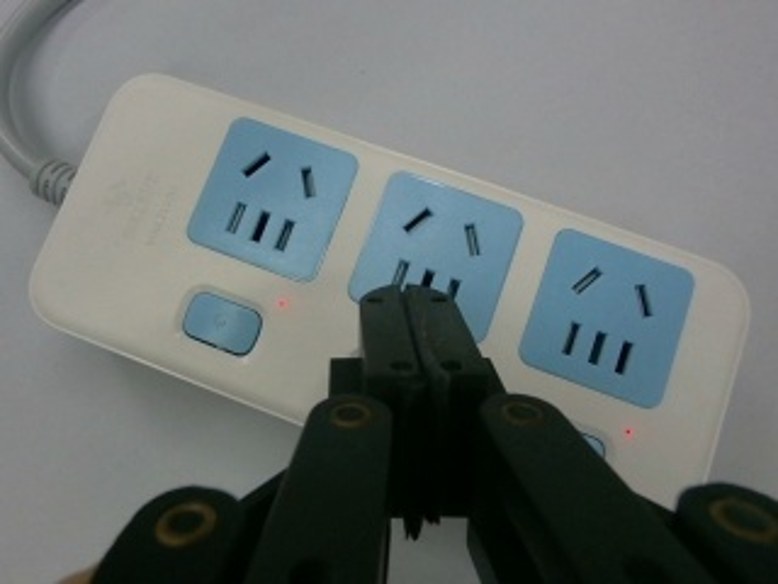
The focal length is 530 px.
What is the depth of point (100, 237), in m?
0.129
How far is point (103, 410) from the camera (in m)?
0.152
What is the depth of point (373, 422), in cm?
6.9
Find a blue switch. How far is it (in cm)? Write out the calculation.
Pixel: (222, 322)
Endpoints: (185, 311), (257, 335)
Size in the image = √((257 − 185)² + (335 − 311)²) = 76 px
Real size ≈ 1.8 cm
Depth = focal length × real size / size in the image = 530 × 1.8 / 76 = 12.6 cm
